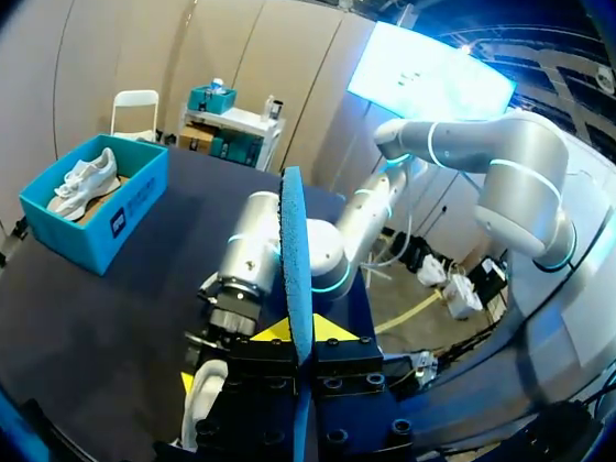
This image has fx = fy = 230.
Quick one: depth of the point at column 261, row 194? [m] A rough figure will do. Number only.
0.4
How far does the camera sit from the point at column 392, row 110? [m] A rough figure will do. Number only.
1.3
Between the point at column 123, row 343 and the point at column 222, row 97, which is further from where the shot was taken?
point at column 222, row 97
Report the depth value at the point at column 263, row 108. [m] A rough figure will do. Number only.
2.0
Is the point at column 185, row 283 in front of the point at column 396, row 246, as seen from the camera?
Yes
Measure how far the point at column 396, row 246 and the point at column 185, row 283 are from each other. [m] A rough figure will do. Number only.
2.2
